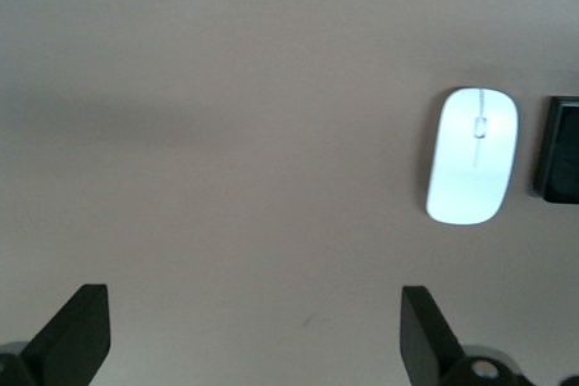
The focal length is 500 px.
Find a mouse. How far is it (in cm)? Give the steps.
Pixel: (477, 139)
Opposite edges: (462, 224), (485, 89)
Apparent size = √((485 − 462)² + (224 − 89)²) = 137 px
True size ≈ 10.9 cm
Depth = focal length × true size / apparent size = 500 × 10.9 / 137 = 39.8 cm
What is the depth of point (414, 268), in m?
0.427
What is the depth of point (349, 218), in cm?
41.6
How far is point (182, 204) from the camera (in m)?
0.419
